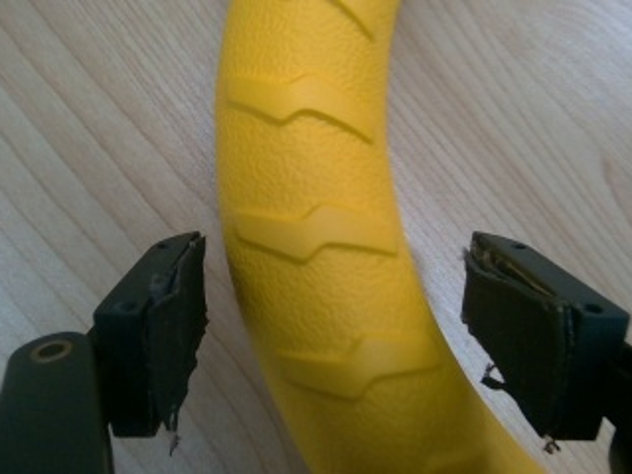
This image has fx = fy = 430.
point (202, 40) z distance from camera ... 0.122 m
far object point (66, 143) vs point (368, 198) ... point (66, 143)
point (516, 230) distance from viewpoint ... 0.127 m
range to point (407, 89) ... 0.127 m
point (629, 269) z distance from camera ... 0.129 m
point (30, 83) distance from viewpoint ... 0.117 m
